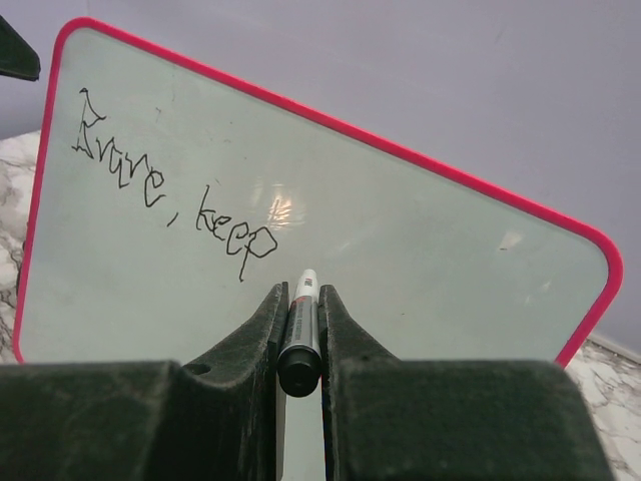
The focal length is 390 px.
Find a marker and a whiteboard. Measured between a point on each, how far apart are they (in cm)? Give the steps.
Marker: at (298, 358), depth ≈ 9.2 cm
Whiteboard: at (190, 189), depth ≈ 23.8 cm
Difference in the image plane ≈ 9.6 cm
Depth difference = 23.8 - 9.2 = 14.6 cm
Distance = sqrt(difference in the image plane^2 + depth difference^2) = sqrt(9.6^2 + 14.6^2) = 17.5 cm
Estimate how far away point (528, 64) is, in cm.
48.0
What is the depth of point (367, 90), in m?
0.565
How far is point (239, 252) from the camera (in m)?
0.238
